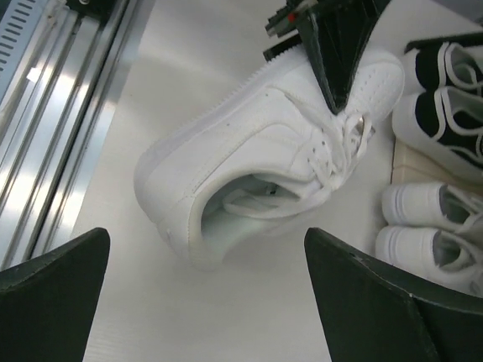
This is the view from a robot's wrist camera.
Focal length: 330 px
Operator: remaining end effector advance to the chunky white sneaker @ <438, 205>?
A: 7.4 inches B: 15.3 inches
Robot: A
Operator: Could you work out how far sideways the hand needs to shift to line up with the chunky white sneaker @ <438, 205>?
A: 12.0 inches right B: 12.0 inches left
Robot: A
